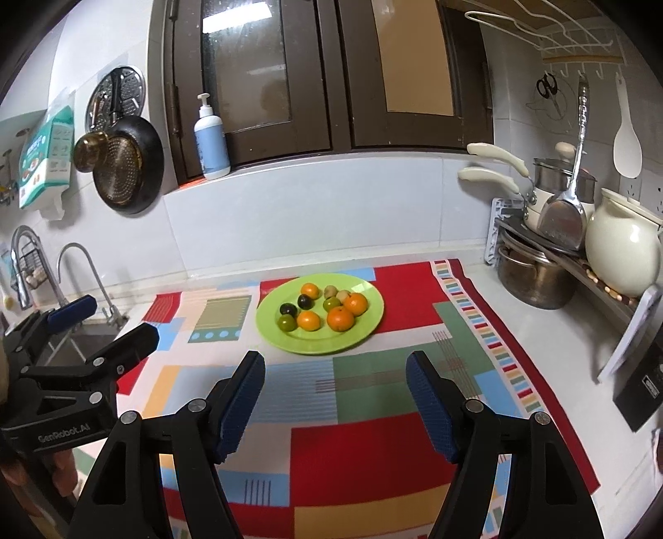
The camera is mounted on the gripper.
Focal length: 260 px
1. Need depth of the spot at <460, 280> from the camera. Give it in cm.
roughly 48.3cm
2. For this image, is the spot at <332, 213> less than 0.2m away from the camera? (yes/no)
no
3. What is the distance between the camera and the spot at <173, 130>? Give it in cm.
roughly 40.0cm
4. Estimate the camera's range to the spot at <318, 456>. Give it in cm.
roughly 23.2cm
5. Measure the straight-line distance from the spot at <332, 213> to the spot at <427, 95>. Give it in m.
roughly 0.356m
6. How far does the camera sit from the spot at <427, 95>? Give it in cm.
roughly 42.6cm
